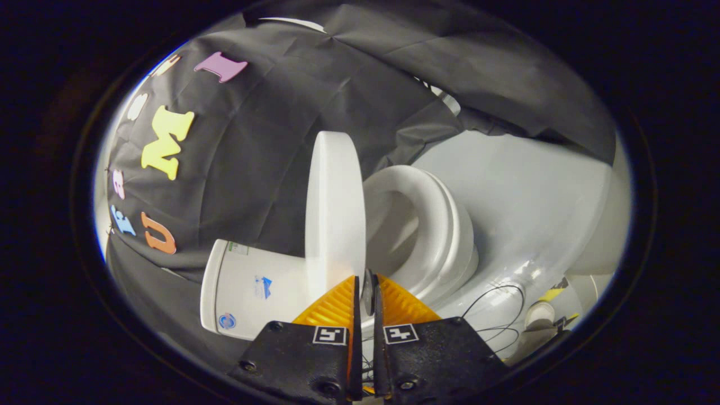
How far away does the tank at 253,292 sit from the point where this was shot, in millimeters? 364mm, roughly.
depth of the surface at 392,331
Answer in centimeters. Looks like 6.3cm.
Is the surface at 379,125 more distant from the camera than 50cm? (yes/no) yes
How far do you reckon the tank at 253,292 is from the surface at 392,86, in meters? approx 1.026m
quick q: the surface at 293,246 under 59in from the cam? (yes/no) yes
